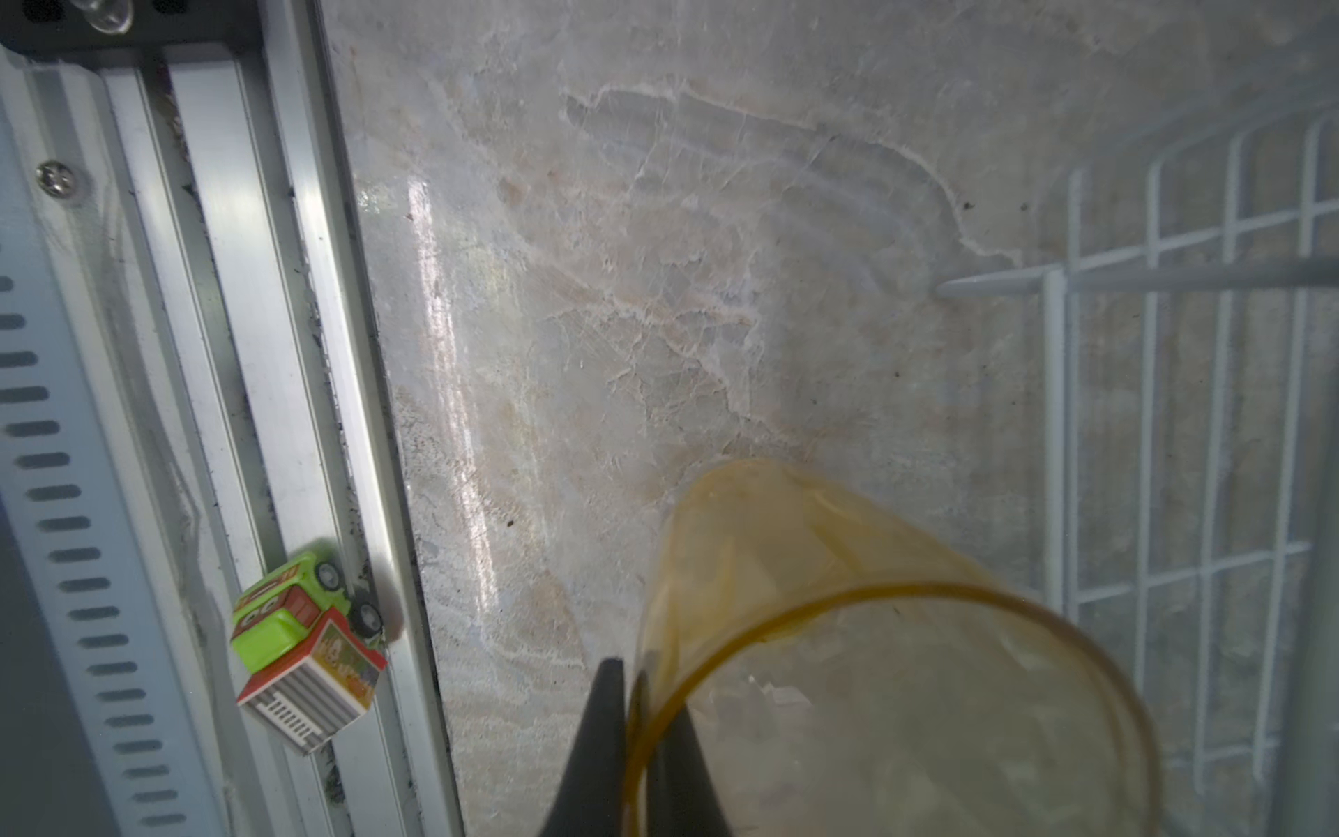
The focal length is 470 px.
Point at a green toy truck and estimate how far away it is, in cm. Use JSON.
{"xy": [304, 632], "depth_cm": 15.4}
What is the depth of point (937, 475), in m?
0.182
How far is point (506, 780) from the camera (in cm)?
19.9
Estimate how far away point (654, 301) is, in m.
0.164
